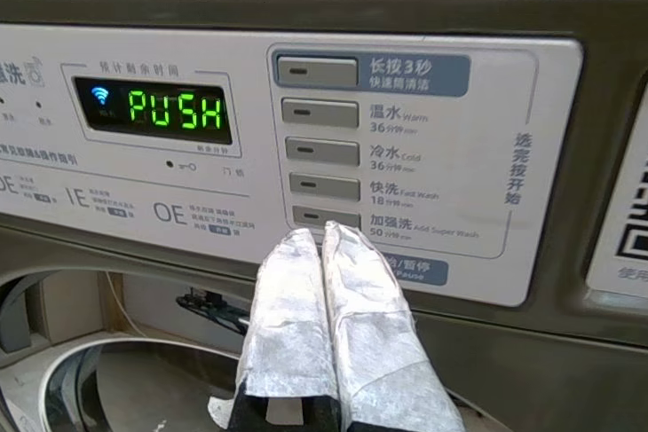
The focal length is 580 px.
- How wide is the display, so I know how far to open the claw? No need to be exact.
- About 2 centimetres, judging by the image.
- Depth reading at the button at 303,111? No need to be exact.
- 22 centimetres, roughly.
